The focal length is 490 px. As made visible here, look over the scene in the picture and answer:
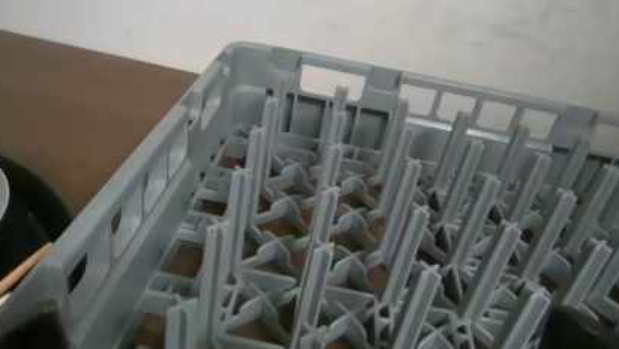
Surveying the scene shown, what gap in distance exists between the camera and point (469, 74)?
0.575 metres

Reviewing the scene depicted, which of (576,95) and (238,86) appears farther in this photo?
(576,95)

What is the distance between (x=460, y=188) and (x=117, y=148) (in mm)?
314

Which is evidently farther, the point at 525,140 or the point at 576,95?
the point at 576,95

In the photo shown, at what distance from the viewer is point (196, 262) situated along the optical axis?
13.21 inches

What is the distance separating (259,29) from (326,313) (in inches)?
15.63

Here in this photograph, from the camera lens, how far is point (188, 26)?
60.6 cm

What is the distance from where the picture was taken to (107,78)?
578mm

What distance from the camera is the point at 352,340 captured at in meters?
0.296

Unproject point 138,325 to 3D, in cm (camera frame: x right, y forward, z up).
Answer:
(-9.9, 28.5, -8.8)

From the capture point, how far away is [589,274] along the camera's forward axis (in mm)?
296

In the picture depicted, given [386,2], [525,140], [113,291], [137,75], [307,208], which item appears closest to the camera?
[113,291]

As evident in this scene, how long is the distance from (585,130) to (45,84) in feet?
1.877

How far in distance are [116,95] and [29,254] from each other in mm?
269

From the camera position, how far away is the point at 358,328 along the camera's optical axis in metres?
0.296

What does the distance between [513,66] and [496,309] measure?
1.079ft

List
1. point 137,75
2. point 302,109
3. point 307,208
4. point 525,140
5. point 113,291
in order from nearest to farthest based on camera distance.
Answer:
point 113,291 < point 307,208 < point 525,140 < point 302,109 < point 137,75

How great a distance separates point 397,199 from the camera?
1.188 feet

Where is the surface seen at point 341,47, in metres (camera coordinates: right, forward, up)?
(0.039, 0.585, 0.154)

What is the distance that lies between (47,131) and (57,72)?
148mm

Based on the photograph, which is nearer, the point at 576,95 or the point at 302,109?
the point at 302,109

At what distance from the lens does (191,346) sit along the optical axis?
0.209m

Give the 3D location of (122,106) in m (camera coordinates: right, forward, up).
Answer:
(-0.205, 0.526, 0.075)
